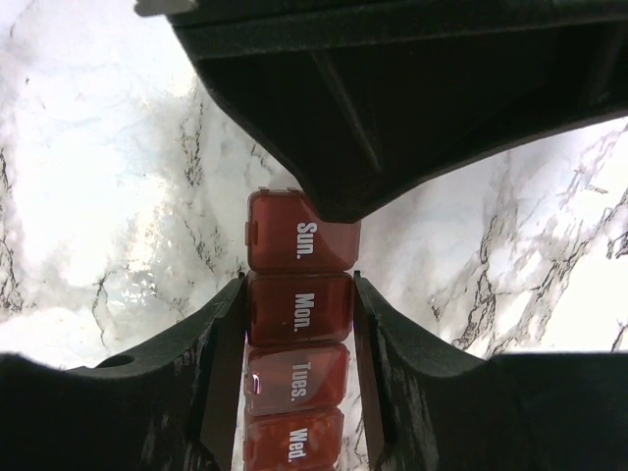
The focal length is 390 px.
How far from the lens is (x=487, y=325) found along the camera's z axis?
172 millimetres

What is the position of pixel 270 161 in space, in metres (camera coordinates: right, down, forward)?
(-0.018, -0.030, 0.151)

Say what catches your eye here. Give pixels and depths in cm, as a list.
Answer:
- strip (296,309): 13.7 cm

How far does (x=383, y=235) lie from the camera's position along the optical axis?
16.0cm

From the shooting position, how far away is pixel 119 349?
16.7cm

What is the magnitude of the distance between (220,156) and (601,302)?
178mm

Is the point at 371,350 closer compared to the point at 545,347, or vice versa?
the point at 371,350

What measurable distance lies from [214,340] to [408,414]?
0.175ft

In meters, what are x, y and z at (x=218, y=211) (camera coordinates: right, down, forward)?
(-0.039, -0.010, 0.155)

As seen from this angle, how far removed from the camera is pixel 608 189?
16.0cm

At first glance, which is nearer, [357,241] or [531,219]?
[357,241]

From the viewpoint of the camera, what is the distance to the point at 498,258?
0.165m

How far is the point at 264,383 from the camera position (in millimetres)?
142

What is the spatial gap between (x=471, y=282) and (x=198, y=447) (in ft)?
0.420

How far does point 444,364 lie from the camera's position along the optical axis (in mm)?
68

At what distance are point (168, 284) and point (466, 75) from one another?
13.7 centimetres

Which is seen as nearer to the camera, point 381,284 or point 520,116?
point 520,116

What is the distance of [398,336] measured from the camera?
0.088 metres
